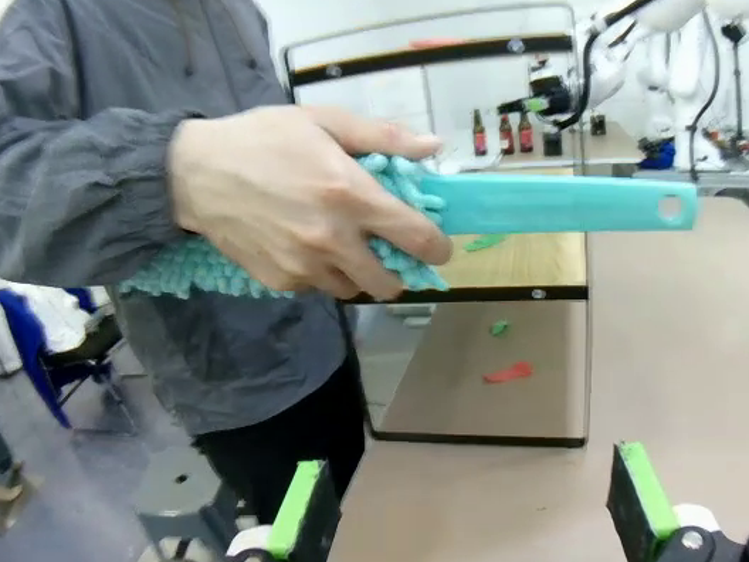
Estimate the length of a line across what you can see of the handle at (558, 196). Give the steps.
Real span ≈ 2.9 cm
Edges: (558, 176), (559, 231)
Apparent span = √((559 − 558)² + (231 − 176)²) = 55 px
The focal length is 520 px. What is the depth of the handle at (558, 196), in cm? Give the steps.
Distance from the camera = focal length × real span ÷ apparent span = 520 × 2.9 ÷ 55 = 27.4 cm
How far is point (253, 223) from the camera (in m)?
0.23
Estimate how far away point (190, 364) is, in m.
0.49
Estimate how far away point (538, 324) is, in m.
0.65
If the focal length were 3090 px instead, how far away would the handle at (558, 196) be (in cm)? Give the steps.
Distance from the camera = focal length × real span ÷ apparent span = 3090 × 2.9 ÷ 55 = 162.9 cm
